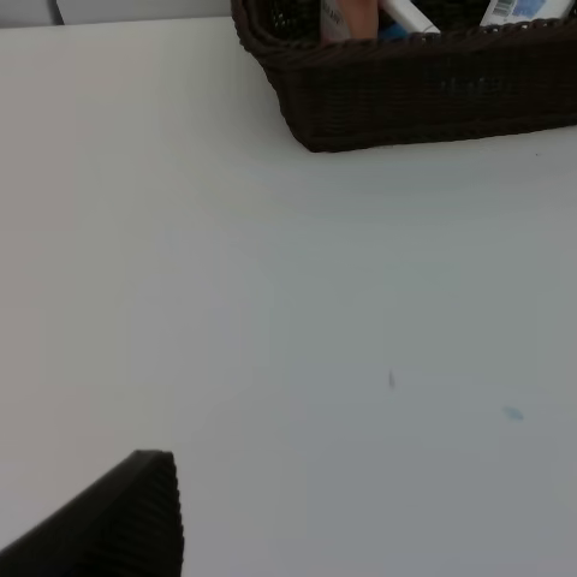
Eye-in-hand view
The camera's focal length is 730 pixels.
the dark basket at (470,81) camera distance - 0.462 metres
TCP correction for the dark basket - right 0.050 metres; up 0.018 metres
